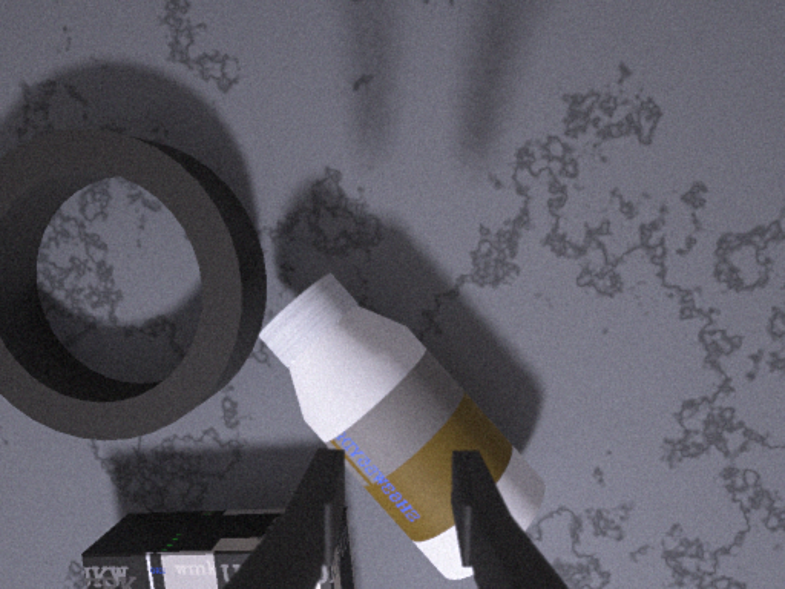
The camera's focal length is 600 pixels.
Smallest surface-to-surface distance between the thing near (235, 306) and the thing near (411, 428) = 0.7 cm
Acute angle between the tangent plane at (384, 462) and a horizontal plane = 13 deg
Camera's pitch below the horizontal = 80 deg
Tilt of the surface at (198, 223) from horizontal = 0 deg
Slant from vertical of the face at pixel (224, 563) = 90 deg
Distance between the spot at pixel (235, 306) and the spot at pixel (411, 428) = 6.8 cm
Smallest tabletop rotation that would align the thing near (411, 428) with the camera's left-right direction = 48 deg
